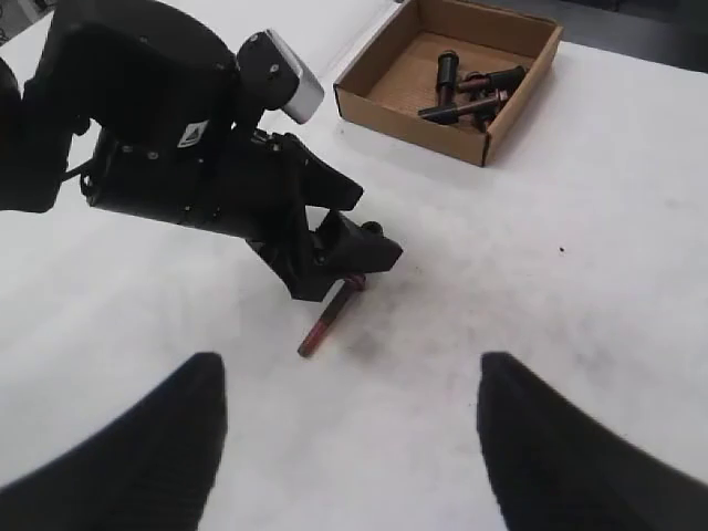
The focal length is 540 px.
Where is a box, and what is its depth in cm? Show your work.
Position in the image: (382, 91)
Opposite edges: (369, 43), (528, 97)
Apparent size = sqrt((528 - 369)^2 + (97 - 43)^2) = 168 px
Real size ≈ 15.6 cm
Distance from the camera = focal length * real size / apparent size = 540 * 15.6 / 168 = 50.1 cm
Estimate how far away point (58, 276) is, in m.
0.454
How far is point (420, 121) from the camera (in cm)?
45.7
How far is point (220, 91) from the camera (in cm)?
26.2
